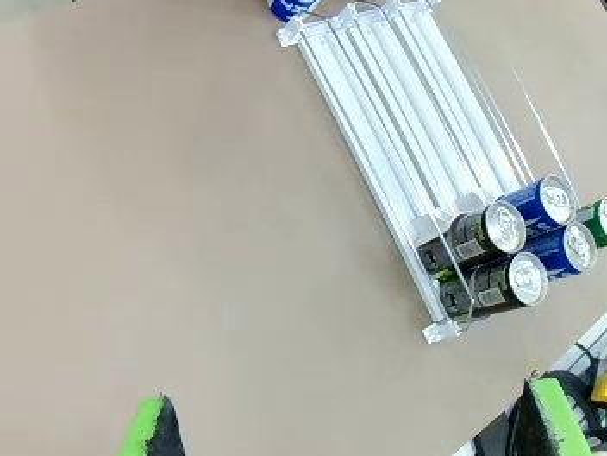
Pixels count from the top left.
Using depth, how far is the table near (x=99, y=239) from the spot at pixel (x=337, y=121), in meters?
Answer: 0.288m
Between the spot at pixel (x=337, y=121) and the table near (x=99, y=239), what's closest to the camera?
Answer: The table near (x=99, y=239)
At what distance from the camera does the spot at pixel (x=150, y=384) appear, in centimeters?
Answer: 52.2cm
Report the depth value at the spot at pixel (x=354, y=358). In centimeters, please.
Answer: 61.4cm
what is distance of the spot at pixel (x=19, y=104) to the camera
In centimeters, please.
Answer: 53.1cm
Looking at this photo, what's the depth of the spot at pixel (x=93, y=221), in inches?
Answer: 21.1in
